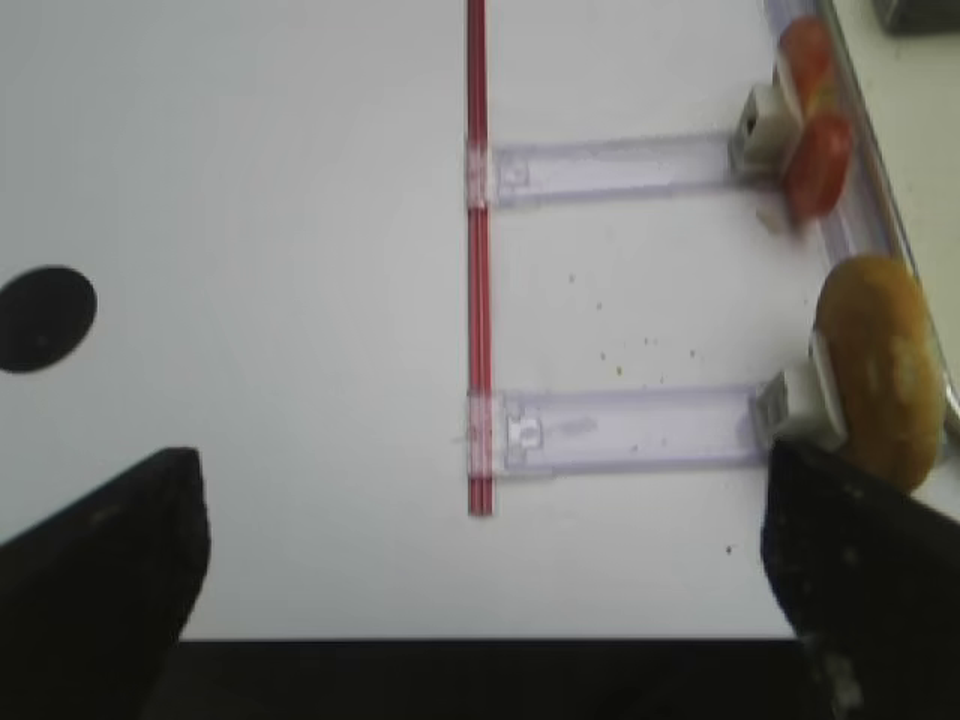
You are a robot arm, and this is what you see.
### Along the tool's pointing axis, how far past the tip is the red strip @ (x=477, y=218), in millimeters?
259 mm

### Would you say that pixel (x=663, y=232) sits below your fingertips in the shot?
no

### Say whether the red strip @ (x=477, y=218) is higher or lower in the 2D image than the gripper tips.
higher

